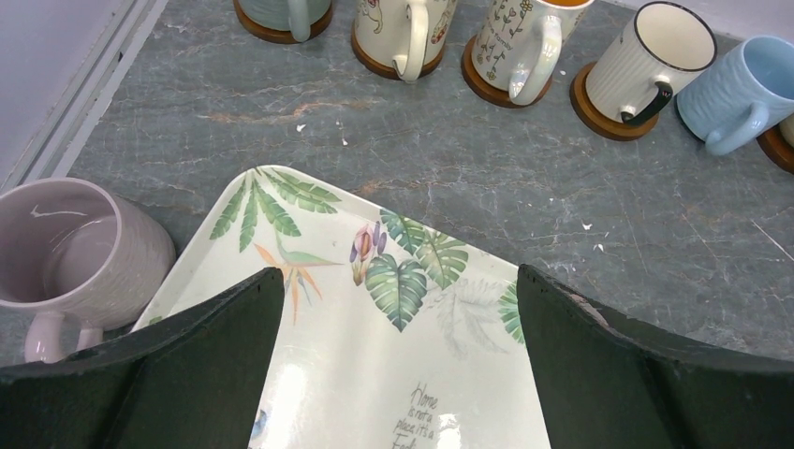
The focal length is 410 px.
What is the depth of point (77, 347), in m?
0.30
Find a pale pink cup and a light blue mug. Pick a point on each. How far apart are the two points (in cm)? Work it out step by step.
Pale pink cup: at (86, 250), depth ≈ 33.4 cm
Light blue mug: at (734, 102), depth ≈ 43.0 cm
Difference across the image ≈ 64.0 cm
Depth difference = 43.0 - 33.4 = 9.6 cm
Distance = sqrt(difference across the image^2 + depth difference^2) = sqrt(64.0^2 + 9.6^2) = 64.7 cm
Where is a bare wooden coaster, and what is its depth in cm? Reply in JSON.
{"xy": [624, 133], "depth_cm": 46.1}
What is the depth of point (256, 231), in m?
0.36
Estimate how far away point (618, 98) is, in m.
0.43
